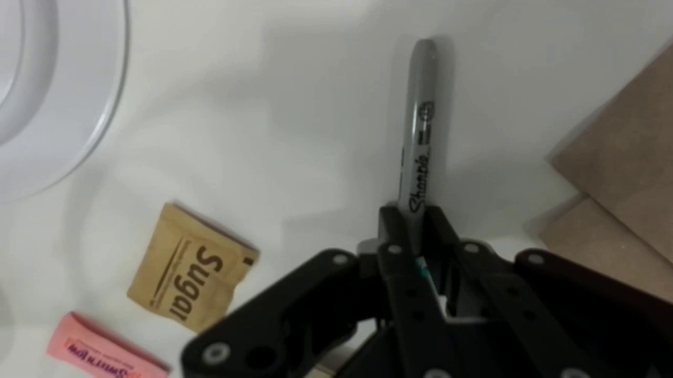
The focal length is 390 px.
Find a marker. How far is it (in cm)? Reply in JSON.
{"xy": [421, 84], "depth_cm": 14.9}
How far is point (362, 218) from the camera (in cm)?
17.8
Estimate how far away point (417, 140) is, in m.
0.155
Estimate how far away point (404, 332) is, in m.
0.083
